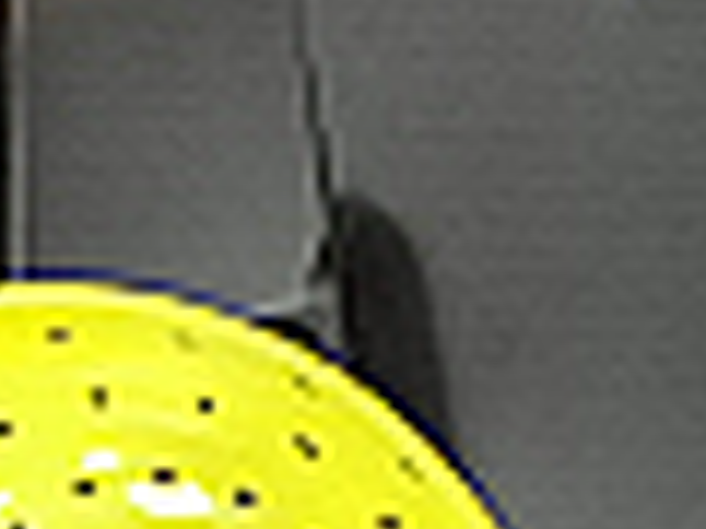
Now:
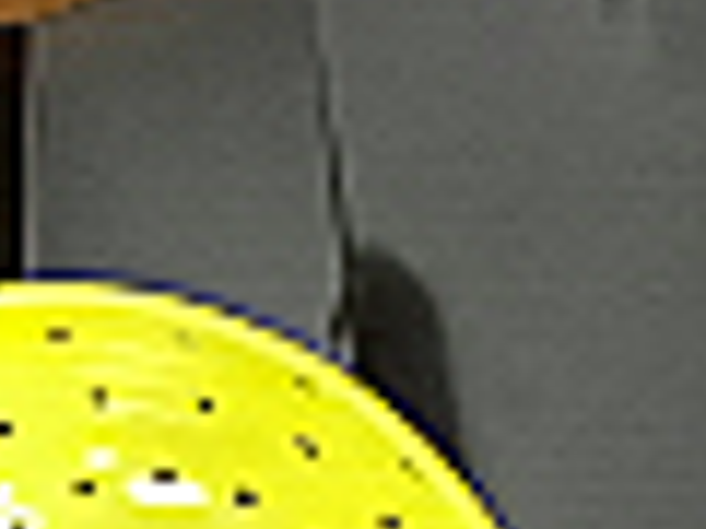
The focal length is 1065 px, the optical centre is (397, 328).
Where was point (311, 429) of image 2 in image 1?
moved
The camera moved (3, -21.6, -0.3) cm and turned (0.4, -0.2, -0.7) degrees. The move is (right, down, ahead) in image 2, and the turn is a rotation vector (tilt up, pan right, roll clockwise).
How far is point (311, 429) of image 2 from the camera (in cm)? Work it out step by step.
In image 1: it moved, so can't triangulate
Depth ≈ 14.3 cm
